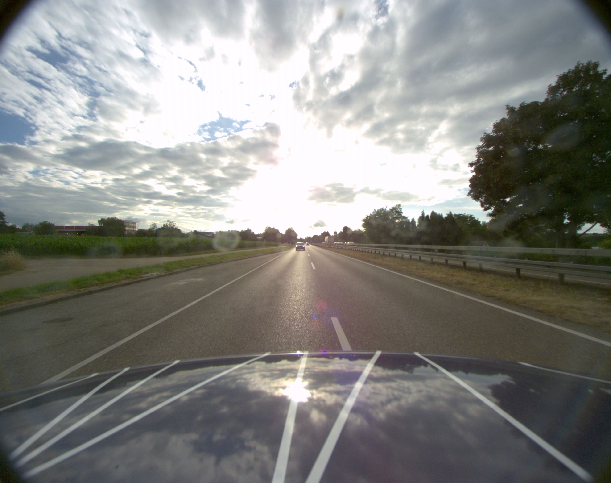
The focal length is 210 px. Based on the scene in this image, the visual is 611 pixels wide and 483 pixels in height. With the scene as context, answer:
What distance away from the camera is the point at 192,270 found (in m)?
12.7

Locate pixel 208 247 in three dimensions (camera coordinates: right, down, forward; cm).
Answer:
(-1346, 53, 2942)

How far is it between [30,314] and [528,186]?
30505mm

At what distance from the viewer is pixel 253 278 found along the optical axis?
1010 centimetres

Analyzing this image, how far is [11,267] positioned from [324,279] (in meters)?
14.1

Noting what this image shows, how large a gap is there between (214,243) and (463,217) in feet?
265

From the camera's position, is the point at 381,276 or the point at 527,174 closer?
the point at 381,276

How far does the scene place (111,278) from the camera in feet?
28.6

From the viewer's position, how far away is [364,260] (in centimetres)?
1662

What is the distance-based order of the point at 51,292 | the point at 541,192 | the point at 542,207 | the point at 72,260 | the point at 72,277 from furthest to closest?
the point at 542,207
the point at 72,260
the point at 541,192
the point at 72,277
the point at 51,292

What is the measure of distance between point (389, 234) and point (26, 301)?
53206 mm

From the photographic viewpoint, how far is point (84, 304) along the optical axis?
613cm

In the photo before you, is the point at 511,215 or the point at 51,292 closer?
the point at 51,292

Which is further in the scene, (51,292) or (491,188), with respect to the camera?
(491,188)

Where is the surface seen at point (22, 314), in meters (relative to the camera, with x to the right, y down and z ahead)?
(-6.66, 1.66, 5.03)

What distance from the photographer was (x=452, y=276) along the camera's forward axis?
887 cm

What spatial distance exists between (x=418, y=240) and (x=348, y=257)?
3776cm

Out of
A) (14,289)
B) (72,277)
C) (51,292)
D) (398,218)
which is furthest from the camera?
(398,218)

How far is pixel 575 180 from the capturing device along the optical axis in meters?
13.2

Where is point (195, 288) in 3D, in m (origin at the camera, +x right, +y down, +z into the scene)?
(-4.32, 1.72, 8.35)

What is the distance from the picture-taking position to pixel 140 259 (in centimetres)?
1815

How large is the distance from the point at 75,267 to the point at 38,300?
8.53 metres

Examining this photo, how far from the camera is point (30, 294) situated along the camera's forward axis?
20.3ft
